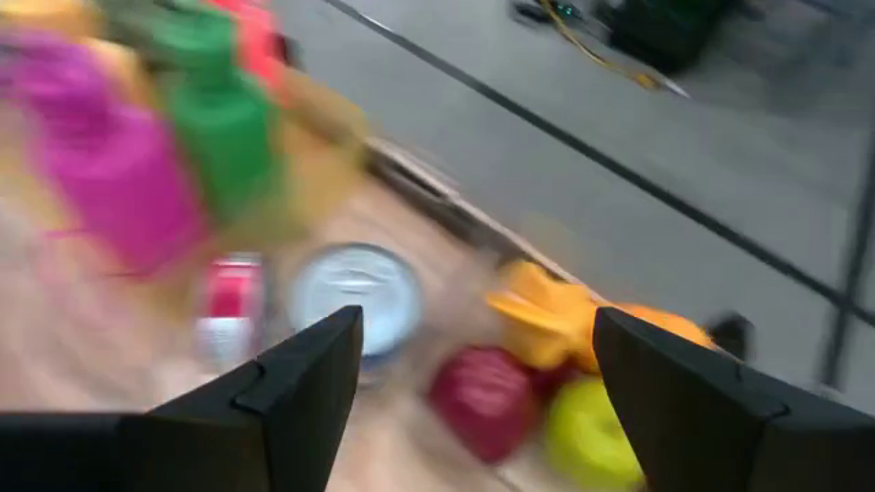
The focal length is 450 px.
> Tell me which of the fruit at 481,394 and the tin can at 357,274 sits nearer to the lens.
The fruit, I think.
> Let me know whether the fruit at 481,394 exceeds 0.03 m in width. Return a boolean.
True
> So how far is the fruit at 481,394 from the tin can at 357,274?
I get 117 mm.
